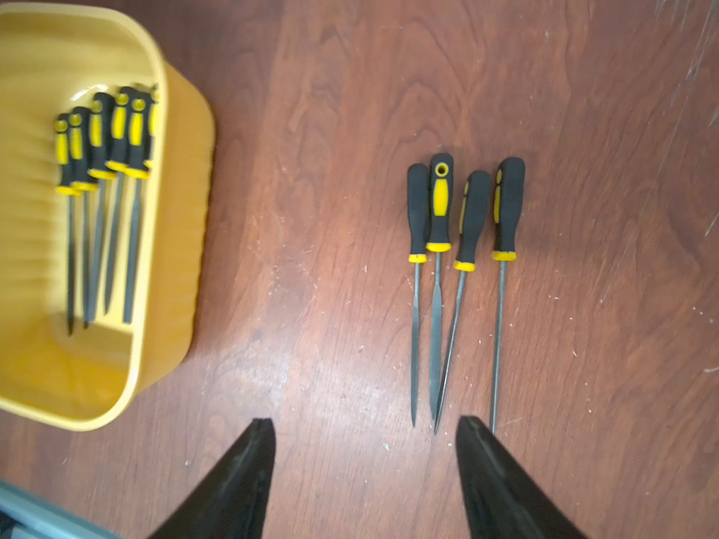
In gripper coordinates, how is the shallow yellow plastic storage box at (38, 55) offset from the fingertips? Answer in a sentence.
You'd move 9.6 inches left, 4.6 inches up and 7.8 inches forward.
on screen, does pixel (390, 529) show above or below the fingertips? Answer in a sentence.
In the image, pixel (390, 529) is below the fingertips.
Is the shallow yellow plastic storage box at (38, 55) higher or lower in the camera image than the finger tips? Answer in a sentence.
The shallow yellow plastic storage box at (38, 55) is higher in the camera image.
